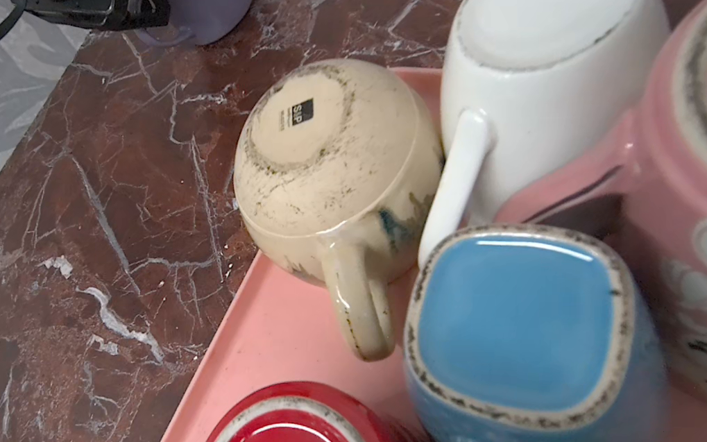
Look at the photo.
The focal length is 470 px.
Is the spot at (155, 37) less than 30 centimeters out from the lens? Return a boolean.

false

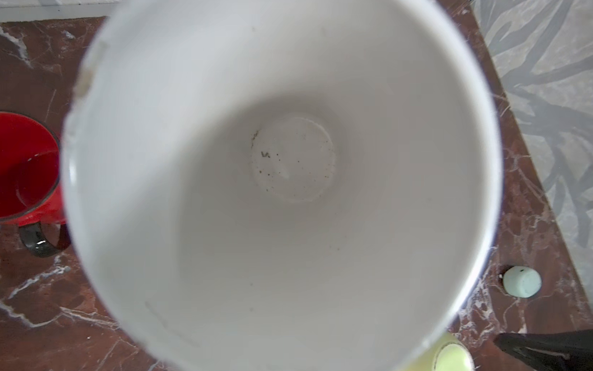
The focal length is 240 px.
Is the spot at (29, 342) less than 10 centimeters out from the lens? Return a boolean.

false

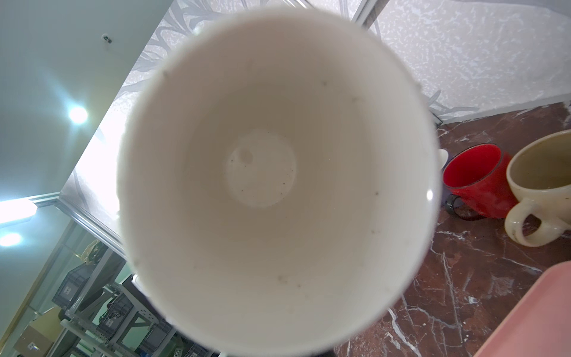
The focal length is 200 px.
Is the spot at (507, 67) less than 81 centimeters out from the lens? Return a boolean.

true

